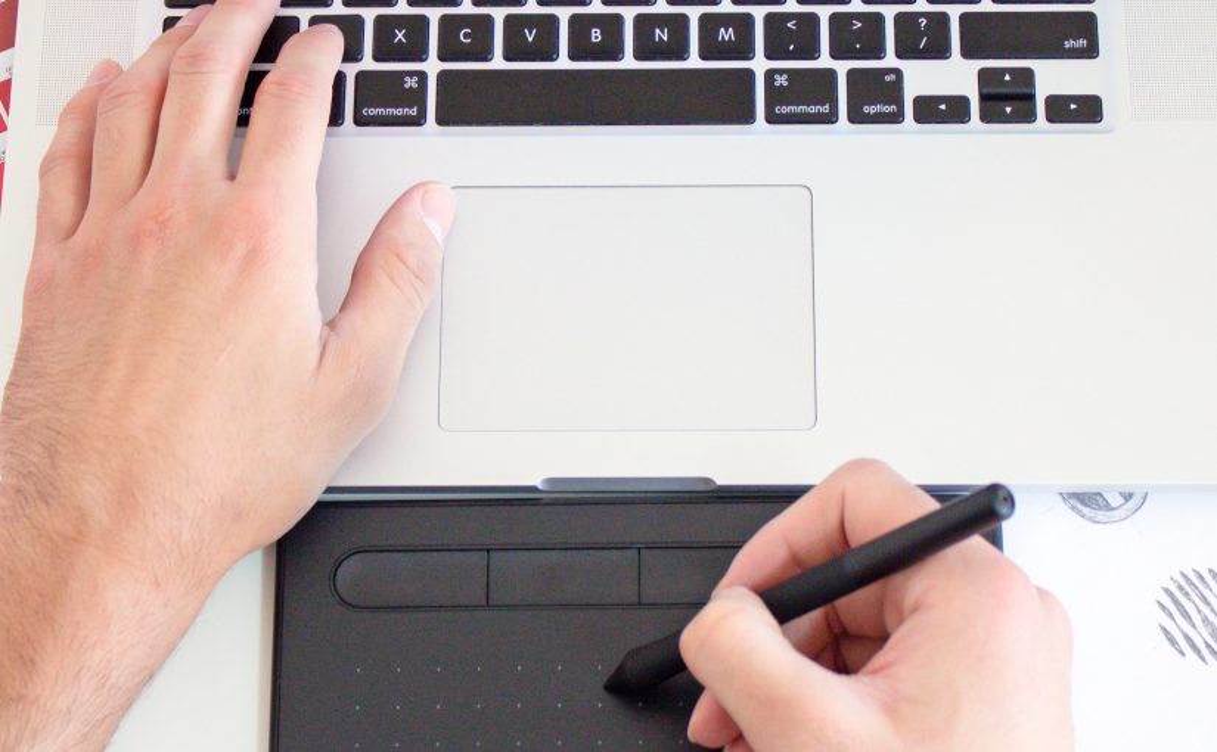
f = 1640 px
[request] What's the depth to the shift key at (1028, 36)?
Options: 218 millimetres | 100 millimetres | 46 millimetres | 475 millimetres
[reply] 475 millimetres
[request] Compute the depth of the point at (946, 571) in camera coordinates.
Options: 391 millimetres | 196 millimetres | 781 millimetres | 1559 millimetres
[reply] 391 millimetres
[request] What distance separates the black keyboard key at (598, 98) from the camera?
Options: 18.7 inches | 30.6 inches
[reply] 18.7 inches
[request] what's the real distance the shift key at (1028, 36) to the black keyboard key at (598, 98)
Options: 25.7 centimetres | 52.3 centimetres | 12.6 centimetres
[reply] 12.6 centimetres
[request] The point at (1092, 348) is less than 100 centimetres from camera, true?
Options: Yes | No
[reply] Yes
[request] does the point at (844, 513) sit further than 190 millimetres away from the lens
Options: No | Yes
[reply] Yes
